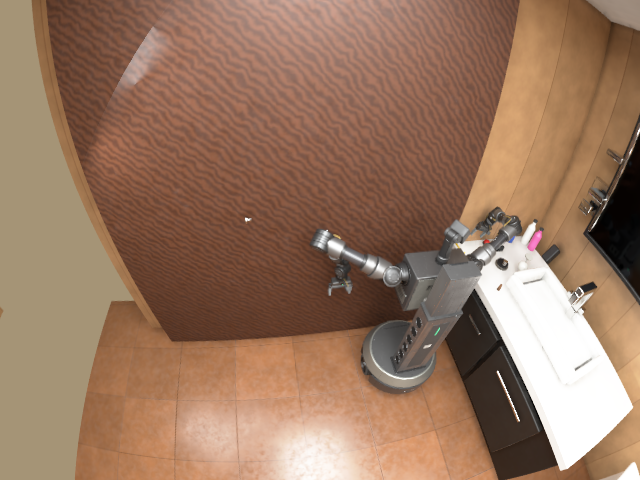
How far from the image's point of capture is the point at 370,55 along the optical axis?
3.261 feet

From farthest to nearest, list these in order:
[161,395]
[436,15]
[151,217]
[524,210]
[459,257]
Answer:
[524,210], [161,395], [459,257], [151,217], [436,15]

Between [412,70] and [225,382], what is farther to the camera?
[225,382]

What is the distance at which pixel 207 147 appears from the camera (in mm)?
1152

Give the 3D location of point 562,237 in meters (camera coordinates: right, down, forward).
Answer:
(1.962, -0.020, 1.819)

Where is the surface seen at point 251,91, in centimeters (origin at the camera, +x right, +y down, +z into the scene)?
(-26.8, -58.0, 103.0)

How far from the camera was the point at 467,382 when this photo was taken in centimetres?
180.5

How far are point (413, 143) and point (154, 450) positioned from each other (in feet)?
8.064

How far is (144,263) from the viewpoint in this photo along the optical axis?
1.516m

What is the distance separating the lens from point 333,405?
1.825 meters

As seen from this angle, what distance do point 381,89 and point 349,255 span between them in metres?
0.764

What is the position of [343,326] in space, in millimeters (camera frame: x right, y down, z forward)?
(186, 684, 2258)

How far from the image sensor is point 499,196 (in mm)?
1784

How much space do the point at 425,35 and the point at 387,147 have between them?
0.545m

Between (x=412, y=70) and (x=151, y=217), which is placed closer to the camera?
(x=412, y=70)

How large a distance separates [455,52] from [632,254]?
5.315 feet

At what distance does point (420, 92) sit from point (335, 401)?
6.376 feet

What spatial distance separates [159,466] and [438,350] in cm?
227.8

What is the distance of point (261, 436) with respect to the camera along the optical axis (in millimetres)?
1623

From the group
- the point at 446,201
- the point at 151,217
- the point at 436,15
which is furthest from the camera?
the point at 446,201

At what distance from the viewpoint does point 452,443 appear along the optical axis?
1572mm

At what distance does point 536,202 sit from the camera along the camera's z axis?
188.5cm

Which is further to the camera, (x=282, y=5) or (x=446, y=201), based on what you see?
(x=446, y=201)
